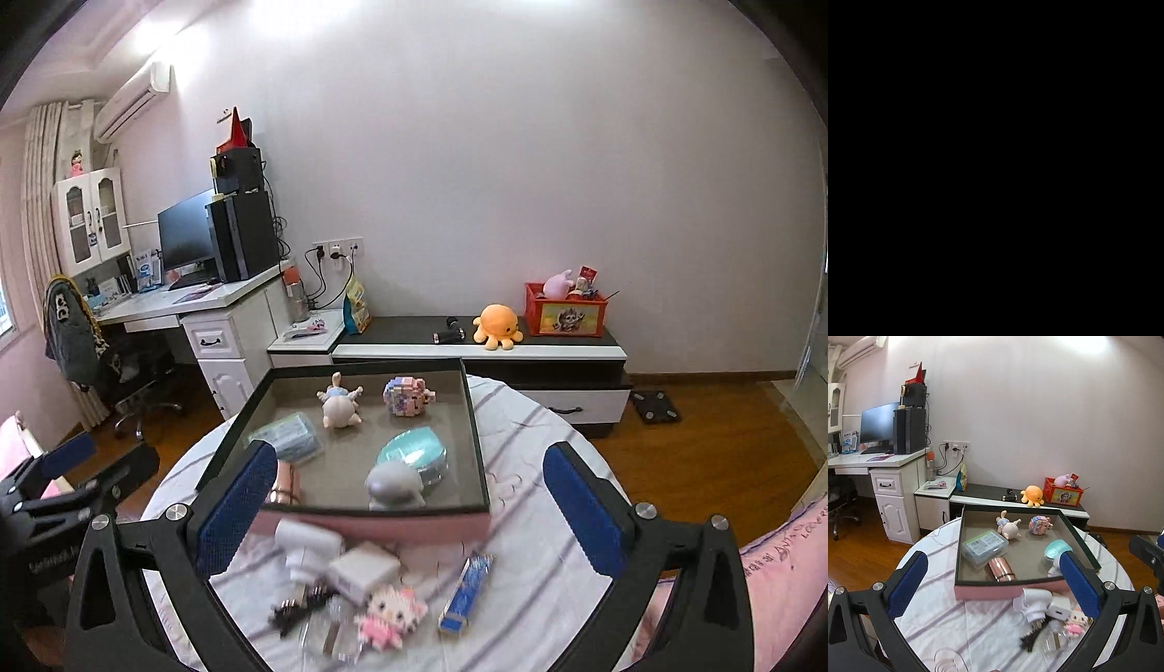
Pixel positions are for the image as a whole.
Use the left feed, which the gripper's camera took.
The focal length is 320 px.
How wide is the block toy at x=406, y=396 from the gripper's point of view? [mm] Number only.
66
How far back from the lens is the red crate at x=567, y=310? [mm] Number only.
1163
Checking: how far is the block toy at x=406, y=396 from the white charger at x=362, y=568? [mm] Number only.
220
In three-dimensional space, how far apart are the orange plush octopus at x=497, y=321 and the red crate at x=567, y=310? [mm] Number only.
310
Who is nearer to the camera, the orange plush octopus at x=497, y=321 or the blue tube at x=466, y=592?
blue tube
